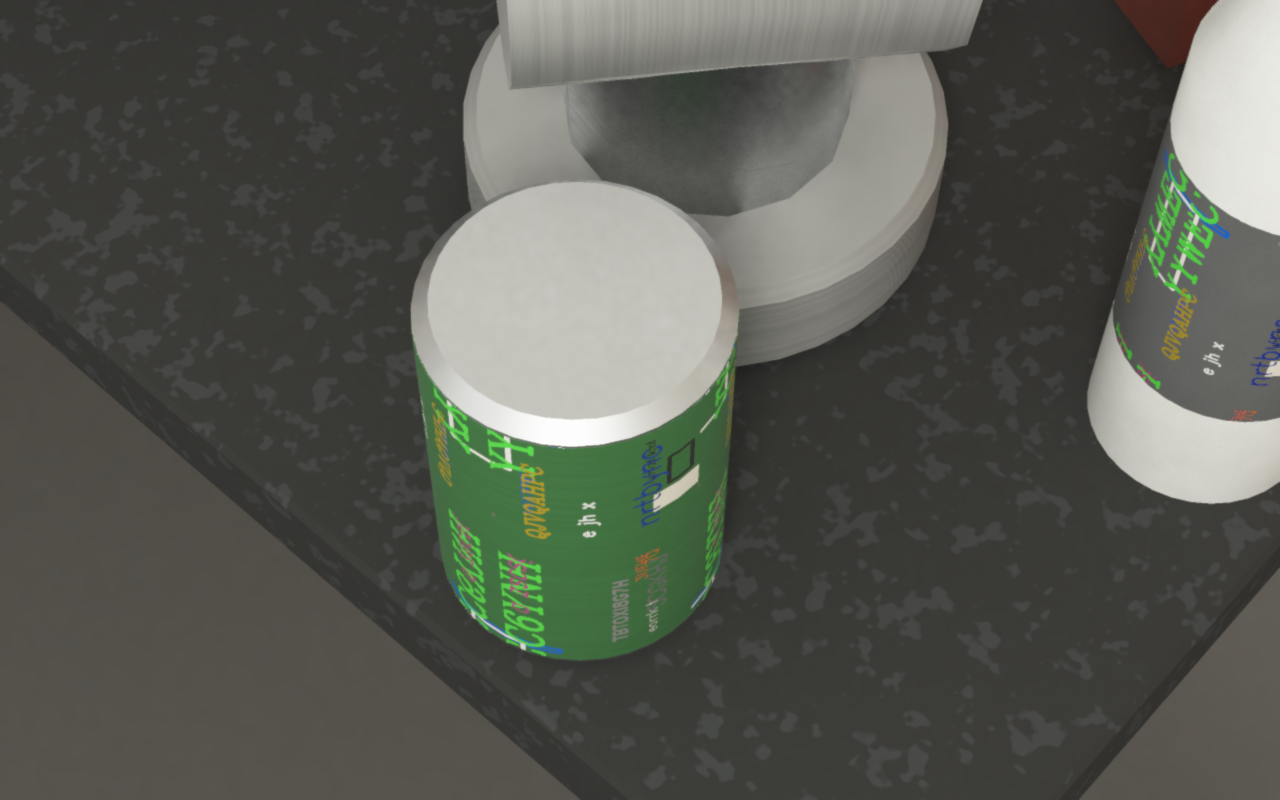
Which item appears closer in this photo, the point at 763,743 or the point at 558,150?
the point at 763,743

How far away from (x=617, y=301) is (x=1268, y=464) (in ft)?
0.64

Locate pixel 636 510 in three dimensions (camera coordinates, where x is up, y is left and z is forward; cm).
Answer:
(-2.5, 0.1, 52.3)

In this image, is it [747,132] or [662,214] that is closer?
[662,214]

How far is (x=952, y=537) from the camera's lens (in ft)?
1.99

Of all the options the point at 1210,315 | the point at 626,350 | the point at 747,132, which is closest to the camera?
the point at 626,350

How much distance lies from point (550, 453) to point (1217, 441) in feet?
0.62

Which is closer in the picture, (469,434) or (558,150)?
(469,434)

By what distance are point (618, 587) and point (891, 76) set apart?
185 millimetres

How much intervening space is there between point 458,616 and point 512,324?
11.2 cm

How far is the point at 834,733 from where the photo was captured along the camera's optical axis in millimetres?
574

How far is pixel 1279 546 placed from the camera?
60.7cm

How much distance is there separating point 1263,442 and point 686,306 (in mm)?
172

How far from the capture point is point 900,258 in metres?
0.63

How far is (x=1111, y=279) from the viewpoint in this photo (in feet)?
2.14

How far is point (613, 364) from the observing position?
19.76 inches

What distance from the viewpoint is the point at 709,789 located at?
1.854 feet

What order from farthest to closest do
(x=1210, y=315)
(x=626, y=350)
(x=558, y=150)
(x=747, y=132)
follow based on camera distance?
1. (x=558, y=150)
2. (x=747, y=132)
3. (x=1210, y=315)
4. (x=626, y=350)

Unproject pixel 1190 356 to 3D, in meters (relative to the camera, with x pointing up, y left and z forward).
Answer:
(0.011, -0.136, 0.564)

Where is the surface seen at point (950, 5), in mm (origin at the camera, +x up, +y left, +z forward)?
(94, -74, 544)

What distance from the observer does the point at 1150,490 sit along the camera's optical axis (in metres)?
0.61

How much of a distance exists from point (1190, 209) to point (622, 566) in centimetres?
15.6

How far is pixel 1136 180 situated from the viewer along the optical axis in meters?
0.67
